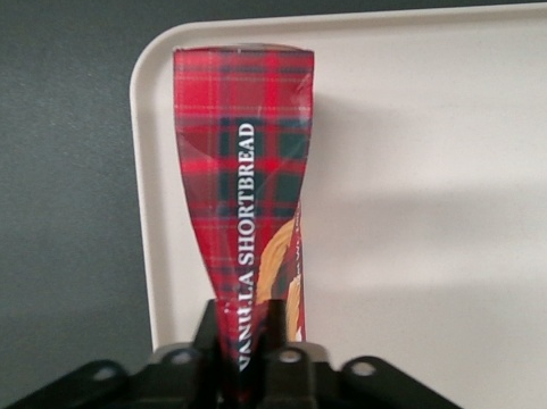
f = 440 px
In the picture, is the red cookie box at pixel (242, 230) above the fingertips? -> yes
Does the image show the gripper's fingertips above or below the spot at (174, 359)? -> above
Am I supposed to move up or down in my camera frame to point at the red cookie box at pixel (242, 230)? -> up
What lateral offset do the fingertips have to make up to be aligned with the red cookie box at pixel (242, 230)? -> 0.3 centimeters to the right
